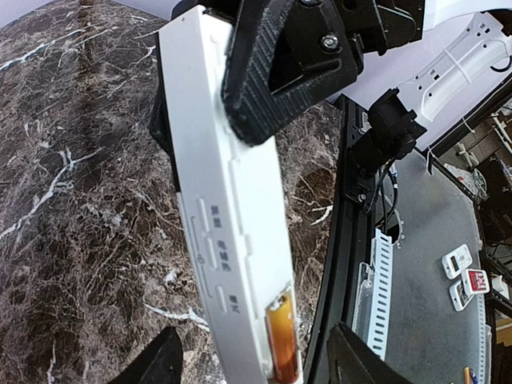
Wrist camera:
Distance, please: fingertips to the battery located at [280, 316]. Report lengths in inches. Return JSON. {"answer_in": 0.6}
